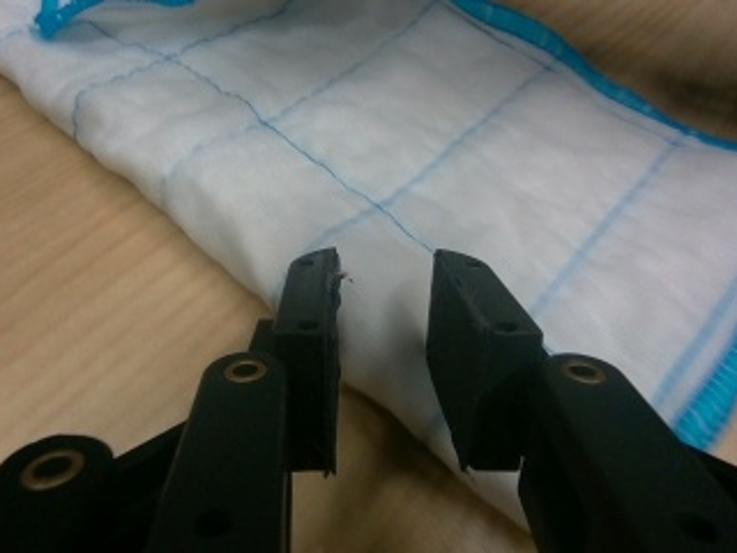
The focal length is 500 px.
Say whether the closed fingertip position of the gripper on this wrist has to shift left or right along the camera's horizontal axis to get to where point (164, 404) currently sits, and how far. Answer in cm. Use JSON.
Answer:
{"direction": "left", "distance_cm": 5.0}

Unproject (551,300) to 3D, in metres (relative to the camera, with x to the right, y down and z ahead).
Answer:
(0.045, 0.006, 0.126)

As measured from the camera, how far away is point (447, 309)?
87mm

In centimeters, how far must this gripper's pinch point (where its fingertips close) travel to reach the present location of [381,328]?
1.4

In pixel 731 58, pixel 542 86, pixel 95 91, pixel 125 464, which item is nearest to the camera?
pixel 125 464

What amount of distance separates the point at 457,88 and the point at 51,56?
0.447 feet

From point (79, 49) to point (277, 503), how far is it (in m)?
0.172

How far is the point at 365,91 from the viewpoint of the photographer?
0.172 meters

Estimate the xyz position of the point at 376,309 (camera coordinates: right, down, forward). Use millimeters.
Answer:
(1, 7, 102)

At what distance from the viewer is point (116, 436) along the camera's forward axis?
108 mm

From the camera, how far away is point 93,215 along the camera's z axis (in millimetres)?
139

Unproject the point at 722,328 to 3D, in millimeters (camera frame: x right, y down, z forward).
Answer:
(85, 12, 125)

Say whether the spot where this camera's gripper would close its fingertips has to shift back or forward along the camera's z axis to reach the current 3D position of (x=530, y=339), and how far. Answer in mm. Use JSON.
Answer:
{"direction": "back", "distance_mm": 40}

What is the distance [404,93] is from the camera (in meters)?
0.174

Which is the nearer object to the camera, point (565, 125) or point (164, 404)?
point (164, 404)

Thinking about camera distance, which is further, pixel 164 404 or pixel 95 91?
pixel 95 91

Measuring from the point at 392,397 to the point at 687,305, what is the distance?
76 mm

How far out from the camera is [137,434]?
4.27 inches

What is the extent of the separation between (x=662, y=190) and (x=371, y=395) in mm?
101

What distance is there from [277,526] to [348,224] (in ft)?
0.308

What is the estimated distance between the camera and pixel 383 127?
0.162 meters

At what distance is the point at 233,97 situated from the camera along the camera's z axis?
0.511 ft

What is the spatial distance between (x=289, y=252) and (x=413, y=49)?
108 mm

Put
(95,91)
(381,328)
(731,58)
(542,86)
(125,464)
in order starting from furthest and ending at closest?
(731,58), (542,86), (95,91), (381,328), (125,464)

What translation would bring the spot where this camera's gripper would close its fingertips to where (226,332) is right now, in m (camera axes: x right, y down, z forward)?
(-0.038, 0.006, 0.009)

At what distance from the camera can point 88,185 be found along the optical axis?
0.476 feet

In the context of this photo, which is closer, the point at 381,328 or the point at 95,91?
the point at 381,328
